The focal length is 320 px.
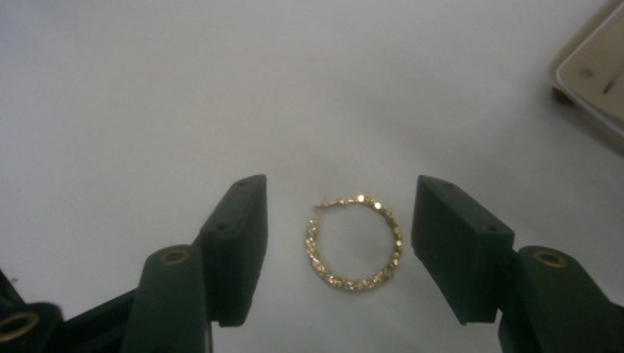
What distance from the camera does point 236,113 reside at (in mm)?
177

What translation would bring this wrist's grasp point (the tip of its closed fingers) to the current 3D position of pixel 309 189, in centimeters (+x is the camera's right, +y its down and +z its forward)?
(-1.0, 0.0, 4.8)

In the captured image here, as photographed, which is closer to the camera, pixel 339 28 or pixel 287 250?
pixel 287 250

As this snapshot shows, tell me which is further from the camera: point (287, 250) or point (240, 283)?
point (287, 250)

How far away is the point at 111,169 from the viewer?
171 mm

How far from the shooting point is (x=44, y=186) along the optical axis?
0.561ft

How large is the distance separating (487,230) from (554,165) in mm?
121

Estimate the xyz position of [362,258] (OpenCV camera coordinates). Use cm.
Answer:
(2.4, 3.8, 14.9)

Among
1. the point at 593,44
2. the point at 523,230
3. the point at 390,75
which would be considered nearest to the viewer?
the point at 593,44

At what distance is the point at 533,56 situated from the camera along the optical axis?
0.575ft

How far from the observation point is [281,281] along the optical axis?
0.485ft

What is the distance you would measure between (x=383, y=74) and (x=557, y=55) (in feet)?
0.313

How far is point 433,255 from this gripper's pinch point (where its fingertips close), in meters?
0.039

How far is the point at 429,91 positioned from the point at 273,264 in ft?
0.399

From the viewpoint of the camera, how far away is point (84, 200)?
167 millimetres

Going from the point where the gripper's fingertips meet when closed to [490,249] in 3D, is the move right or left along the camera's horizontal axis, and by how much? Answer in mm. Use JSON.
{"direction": "right", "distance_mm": 29}

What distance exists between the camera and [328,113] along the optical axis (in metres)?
0.173

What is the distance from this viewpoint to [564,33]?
7.02 inches

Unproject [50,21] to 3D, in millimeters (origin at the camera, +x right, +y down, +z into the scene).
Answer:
(-170, -101, 207)

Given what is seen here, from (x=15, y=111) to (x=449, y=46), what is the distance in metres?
0.255

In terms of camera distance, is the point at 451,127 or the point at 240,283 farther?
the point at 451,127

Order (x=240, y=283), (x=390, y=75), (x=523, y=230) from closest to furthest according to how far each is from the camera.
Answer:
(x=240, y=283)
(x=523, y=230)
(x=390, y=75)

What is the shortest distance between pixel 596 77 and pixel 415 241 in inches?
4.41

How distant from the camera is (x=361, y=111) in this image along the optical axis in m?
0.172

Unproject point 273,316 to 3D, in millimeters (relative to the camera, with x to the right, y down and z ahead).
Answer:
(-17, 63, 143)

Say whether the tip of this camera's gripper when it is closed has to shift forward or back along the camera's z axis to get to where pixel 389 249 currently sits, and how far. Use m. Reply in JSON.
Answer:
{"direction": "forward", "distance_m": 0.037}

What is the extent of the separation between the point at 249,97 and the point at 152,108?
2.22 inches
